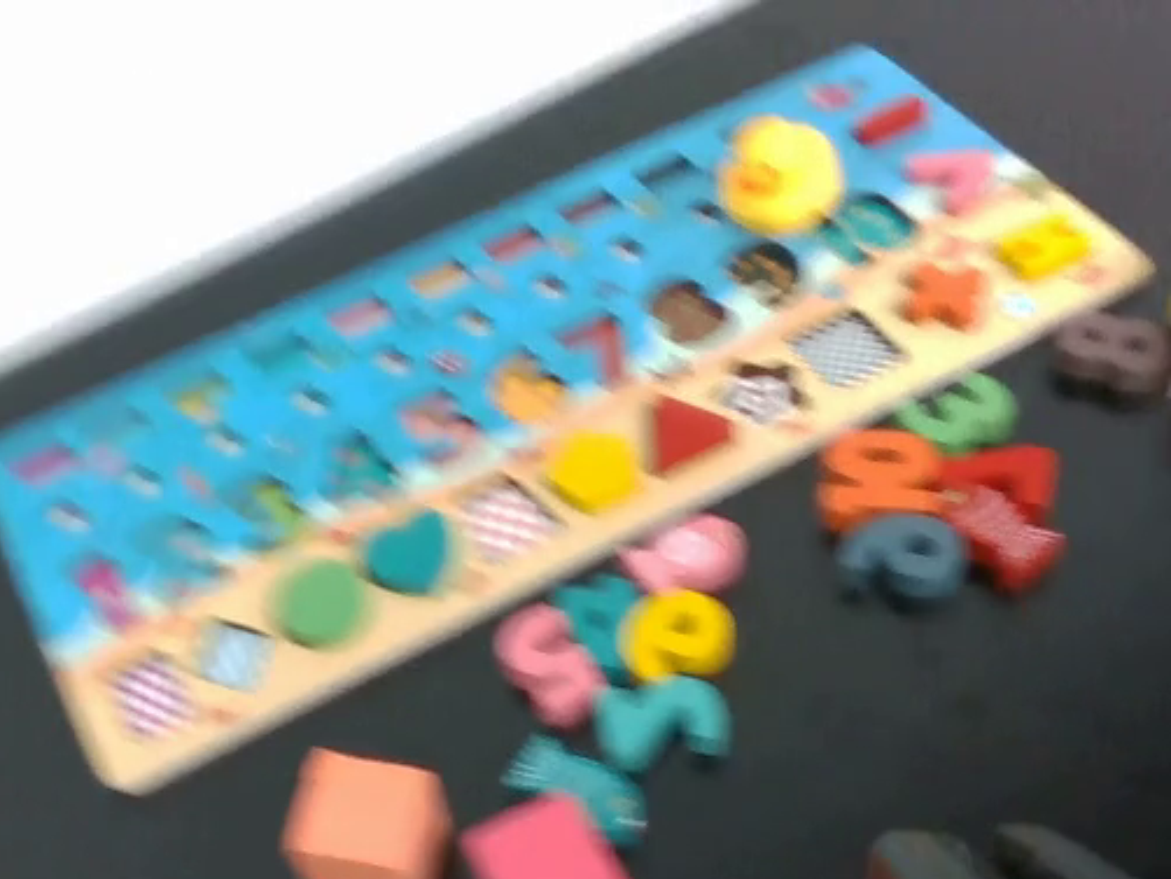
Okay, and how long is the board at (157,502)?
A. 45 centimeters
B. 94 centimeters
A
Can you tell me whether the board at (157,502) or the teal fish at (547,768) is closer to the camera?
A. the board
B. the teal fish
B
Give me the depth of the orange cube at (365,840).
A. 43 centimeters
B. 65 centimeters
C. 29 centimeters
A
